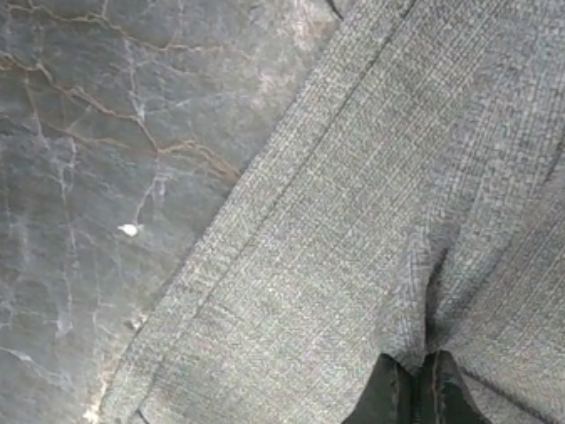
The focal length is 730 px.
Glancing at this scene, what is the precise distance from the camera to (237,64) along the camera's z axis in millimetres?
169

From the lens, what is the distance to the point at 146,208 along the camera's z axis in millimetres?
194

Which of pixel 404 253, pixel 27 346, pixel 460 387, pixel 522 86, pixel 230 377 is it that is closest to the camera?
pixel 460 387

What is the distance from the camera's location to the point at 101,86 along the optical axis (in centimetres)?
18.4

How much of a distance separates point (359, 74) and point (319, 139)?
1.8 cm

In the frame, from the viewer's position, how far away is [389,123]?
16.1 centimetres

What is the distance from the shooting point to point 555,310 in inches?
6.39

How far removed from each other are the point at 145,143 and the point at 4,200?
4.9 cm

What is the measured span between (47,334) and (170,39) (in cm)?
10.1

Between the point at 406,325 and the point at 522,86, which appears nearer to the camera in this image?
the point at 522,86

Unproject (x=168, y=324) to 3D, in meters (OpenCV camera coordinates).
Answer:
(-0.030, 0.031, 0.207)

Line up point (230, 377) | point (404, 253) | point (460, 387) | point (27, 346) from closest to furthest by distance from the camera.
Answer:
point (460, 387), point (404, 253), point (230, 377), point (27, 346)

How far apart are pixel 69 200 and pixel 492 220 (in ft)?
0.360

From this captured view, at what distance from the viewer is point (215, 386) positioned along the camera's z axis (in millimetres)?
211

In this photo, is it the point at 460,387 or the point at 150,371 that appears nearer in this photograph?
the point at 460,387

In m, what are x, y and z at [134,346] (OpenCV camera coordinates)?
(-0.041, 0.039, 0.216)

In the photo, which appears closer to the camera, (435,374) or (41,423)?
(435,374)

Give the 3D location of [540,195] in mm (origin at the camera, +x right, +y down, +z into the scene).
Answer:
(56, -4, 153)

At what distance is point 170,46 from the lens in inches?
6.82

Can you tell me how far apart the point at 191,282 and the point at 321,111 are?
2.43 inches

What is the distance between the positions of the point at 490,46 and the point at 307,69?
4.0cm

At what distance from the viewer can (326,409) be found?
0.654 ft

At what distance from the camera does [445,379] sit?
0.117m
